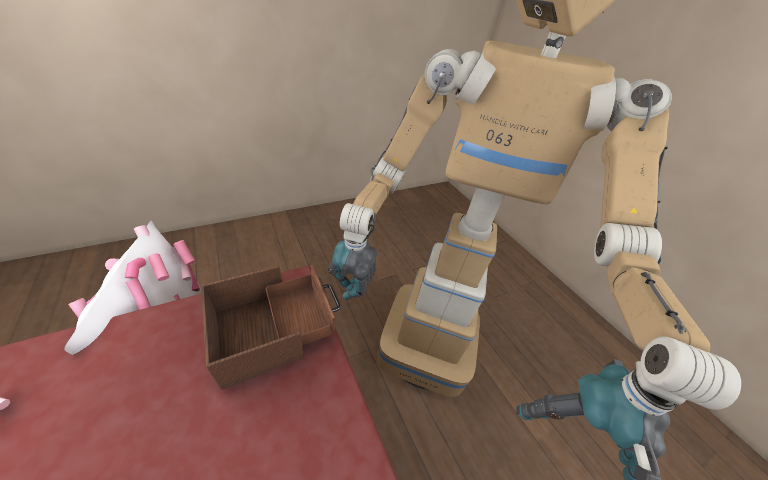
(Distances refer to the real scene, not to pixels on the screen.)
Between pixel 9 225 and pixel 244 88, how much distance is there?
1607 mm

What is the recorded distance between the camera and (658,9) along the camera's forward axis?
1.465m

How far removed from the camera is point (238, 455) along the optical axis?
67.6cm

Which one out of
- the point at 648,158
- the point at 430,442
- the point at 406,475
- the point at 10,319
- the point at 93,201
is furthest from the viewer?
the point at 93,201

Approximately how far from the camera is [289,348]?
2.586 ft

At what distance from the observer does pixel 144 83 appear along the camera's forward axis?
159.3cm

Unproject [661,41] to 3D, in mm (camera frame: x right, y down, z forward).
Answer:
(1413, -1011, 1481)

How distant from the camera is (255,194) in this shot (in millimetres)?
2306

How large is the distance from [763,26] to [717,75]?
7.44 inches

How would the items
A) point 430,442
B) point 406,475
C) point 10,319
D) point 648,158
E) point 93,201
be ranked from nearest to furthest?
point 648,158
point 406,475
point 430,442
point 10,319
point 93,201

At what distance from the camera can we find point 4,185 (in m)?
1.604

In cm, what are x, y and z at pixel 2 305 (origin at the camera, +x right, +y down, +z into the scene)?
(-213.0, 36.6, 162.4)

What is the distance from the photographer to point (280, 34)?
1.722 m

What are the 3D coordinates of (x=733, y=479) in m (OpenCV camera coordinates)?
(1.691, 1.158, 1.407)

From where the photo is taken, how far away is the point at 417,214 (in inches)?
106.59

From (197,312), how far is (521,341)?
1.770 metres

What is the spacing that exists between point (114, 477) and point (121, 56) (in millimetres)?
1851

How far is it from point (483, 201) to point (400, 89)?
168.0 cm

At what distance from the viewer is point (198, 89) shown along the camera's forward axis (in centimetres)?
171.6

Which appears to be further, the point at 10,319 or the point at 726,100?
the point at 10,319

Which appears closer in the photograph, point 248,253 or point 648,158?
point 648,158

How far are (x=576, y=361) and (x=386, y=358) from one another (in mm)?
1207

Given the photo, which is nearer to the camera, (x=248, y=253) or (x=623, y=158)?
(x=623, y=158)
